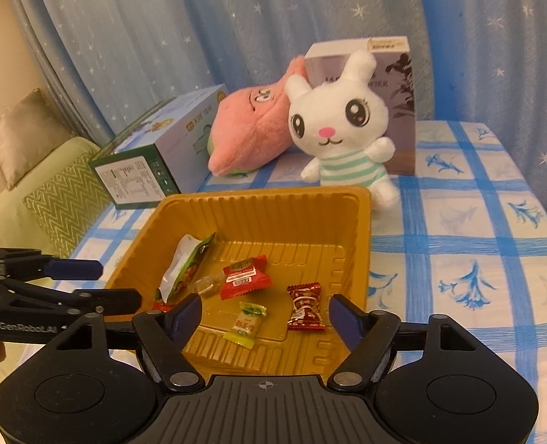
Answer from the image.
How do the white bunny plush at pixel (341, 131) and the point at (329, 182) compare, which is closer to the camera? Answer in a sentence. The white bunny plush at pixel (341, 131) is closer to the camera.
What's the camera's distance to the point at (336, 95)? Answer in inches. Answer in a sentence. It's 10.7 in away.
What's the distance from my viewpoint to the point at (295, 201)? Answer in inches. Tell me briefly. Close to 11.8 in.
